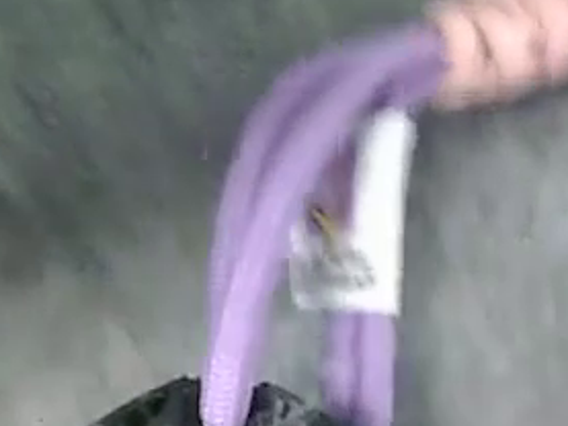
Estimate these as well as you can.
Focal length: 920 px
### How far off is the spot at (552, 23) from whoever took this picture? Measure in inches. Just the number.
5.5

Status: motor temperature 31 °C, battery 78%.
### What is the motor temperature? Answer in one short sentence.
The motor temperature is 31 °C.

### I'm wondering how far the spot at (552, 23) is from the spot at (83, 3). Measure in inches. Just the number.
3.0

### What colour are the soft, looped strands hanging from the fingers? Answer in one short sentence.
The looped strands are purple.

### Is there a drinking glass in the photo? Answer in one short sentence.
No, there is no drinking glass in the photo.

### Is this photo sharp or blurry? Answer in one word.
Blurry

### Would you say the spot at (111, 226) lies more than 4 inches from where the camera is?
yes

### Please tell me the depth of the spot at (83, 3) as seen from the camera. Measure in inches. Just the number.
6.1

